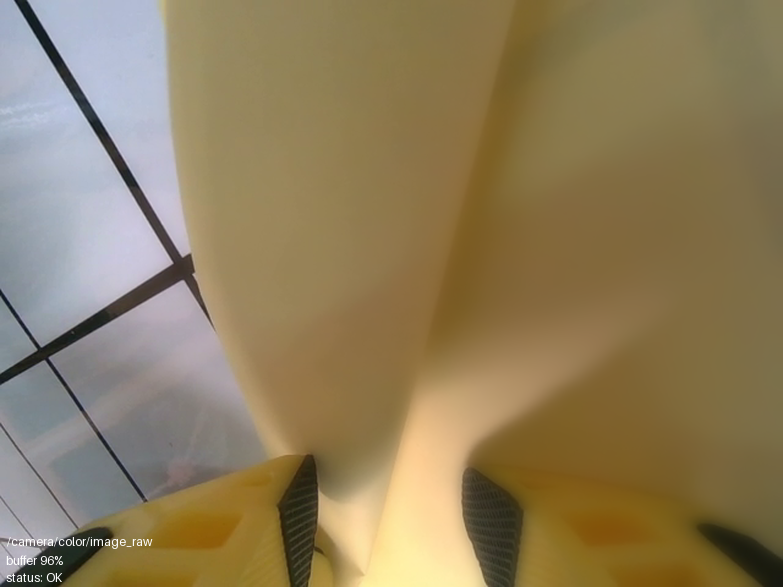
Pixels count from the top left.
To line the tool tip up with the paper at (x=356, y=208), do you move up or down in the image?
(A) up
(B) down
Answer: A
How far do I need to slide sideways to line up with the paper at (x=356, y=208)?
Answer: 7 mm left
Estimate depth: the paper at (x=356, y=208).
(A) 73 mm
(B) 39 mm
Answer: A
